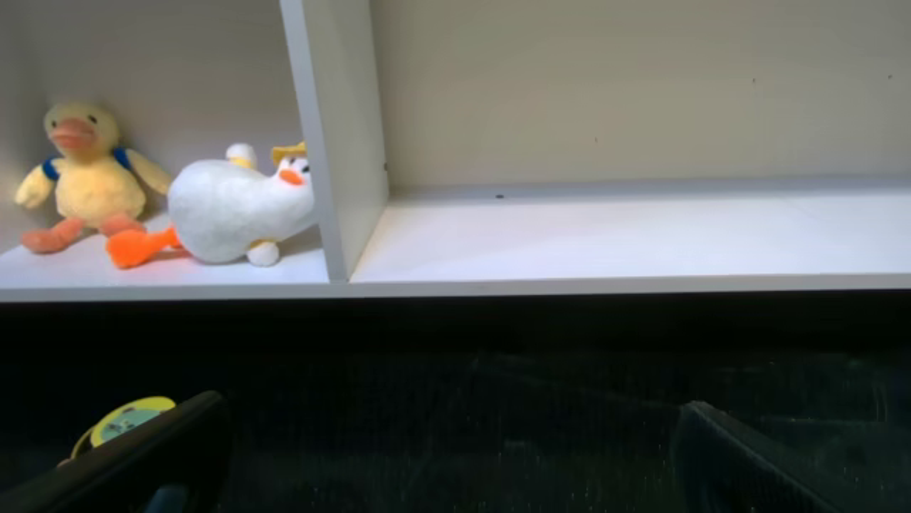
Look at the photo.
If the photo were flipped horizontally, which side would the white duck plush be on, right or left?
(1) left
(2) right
(2) right

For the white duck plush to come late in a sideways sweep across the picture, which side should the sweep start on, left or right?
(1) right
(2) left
(1) right

